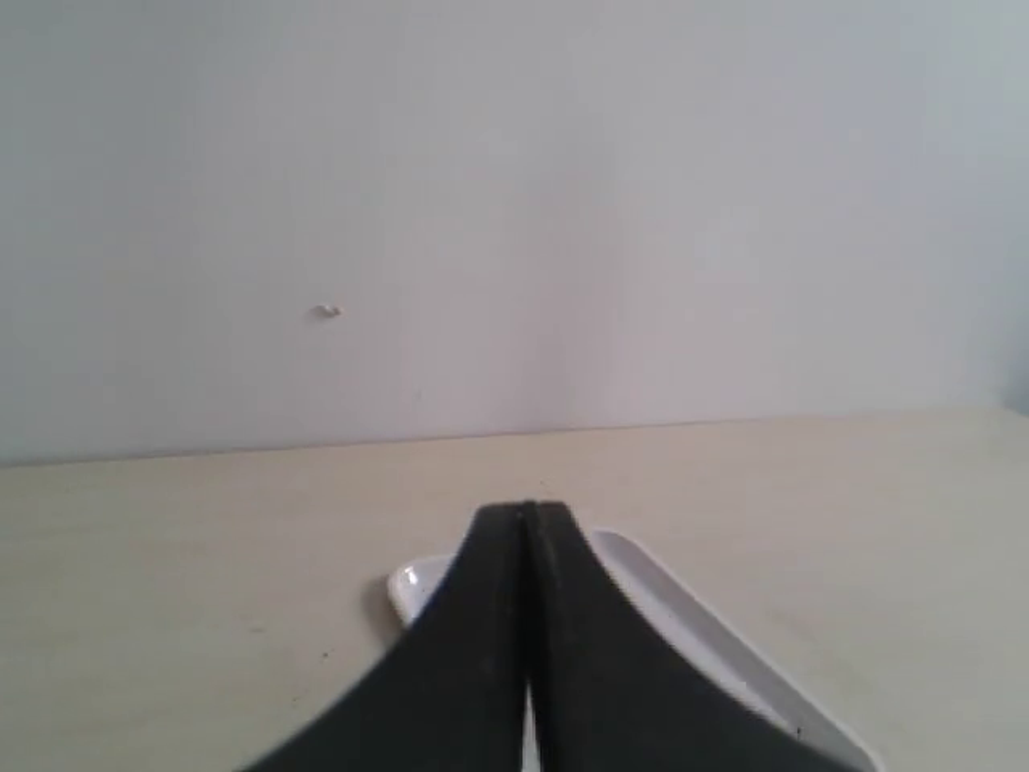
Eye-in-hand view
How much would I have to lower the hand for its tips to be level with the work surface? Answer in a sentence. The tips are 0.252 m up.
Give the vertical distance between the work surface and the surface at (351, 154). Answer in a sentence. It's 0.252 m up.
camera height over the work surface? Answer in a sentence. It's 0.320 m up.
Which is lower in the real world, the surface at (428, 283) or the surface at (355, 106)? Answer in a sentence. It's the surface at (428, 283).
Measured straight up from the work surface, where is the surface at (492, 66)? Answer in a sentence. Its height is 0.329 m.
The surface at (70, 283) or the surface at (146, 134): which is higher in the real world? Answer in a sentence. The surface at (146, 134) is higher.
